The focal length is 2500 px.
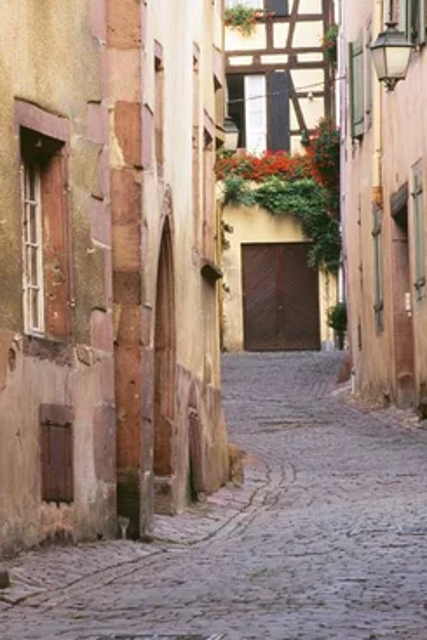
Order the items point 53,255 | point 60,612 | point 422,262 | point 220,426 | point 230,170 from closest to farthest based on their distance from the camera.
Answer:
1. point 60,612
2. point 53,255
3. point 220,426
4. point 422,262
5. point 230,170

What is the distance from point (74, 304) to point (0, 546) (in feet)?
8.61

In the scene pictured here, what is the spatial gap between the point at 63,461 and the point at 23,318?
1.10 metres

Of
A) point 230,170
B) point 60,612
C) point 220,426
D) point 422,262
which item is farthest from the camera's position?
point 230,170

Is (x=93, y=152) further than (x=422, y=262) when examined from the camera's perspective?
No

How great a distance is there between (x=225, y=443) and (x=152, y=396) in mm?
6145

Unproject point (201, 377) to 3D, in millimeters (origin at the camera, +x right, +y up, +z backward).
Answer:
(-118, -556, -24210)

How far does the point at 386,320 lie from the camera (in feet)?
119

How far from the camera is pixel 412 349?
34.7 metres

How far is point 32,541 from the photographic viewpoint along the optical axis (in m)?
16.0

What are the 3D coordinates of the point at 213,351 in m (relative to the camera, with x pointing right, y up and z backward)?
(0.00, -0.33, -26.41)

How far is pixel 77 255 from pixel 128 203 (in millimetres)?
1188

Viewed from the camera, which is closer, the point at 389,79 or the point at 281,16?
the point at 389,79

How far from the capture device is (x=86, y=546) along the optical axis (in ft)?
55.9

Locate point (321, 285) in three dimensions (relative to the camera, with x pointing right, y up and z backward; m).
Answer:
(2.24, 0.72, -51.78)

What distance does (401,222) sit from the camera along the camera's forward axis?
35.8m

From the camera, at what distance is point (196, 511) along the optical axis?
69.5 feet

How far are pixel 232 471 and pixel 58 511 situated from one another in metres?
8.32

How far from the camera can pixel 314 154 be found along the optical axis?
49117mm

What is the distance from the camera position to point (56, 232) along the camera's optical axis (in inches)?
676

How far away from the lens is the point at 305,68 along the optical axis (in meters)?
52.4

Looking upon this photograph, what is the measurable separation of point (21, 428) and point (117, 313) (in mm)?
2713

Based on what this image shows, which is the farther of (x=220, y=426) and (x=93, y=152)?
(x=220, y=426)
